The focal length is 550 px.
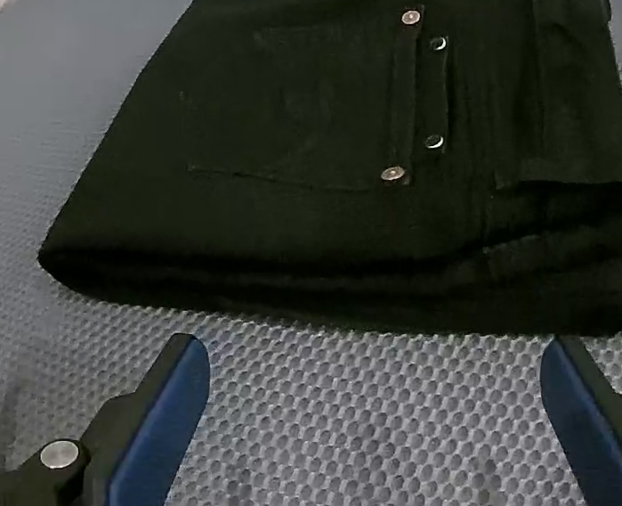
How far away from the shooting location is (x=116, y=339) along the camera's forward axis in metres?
0.226

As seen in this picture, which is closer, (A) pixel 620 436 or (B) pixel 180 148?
(A) pixel 620 436

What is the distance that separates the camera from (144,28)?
1.341 feet

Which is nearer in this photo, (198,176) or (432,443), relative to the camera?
(432,443)

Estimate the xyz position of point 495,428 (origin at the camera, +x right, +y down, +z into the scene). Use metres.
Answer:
(0.062, 0.062, 0.177)

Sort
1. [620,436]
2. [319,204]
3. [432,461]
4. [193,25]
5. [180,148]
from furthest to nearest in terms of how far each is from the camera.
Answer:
[193,25] → [180,148] → [319,204] → [432,461] → [620,436]

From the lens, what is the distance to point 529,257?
0.605 ft

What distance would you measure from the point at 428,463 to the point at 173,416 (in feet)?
0.358

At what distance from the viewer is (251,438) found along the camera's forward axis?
0.193 m

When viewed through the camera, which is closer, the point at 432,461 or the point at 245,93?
the point at 432,461

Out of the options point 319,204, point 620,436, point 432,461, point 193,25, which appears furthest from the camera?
point 193,25

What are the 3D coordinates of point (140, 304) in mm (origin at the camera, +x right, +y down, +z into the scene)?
(-77, 24, 238)

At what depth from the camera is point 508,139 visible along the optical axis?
0.684 ft

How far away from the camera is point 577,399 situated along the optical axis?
0.089 meters

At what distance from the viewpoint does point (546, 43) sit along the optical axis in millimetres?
223

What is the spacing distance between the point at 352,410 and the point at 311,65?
0.170m

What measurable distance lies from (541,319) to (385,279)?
6.1 centimetres

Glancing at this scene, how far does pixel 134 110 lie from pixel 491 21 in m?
0.192

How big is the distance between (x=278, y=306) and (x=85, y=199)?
10.5cm

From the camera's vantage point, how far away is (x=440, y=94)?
0.772 ft

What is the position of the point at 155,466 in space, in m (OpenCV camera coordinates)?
(-0.027, 0.037, 0.087)

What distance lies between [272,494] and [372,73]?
0.192m

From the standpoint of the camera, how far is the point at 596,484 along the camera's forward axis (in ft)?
0.257
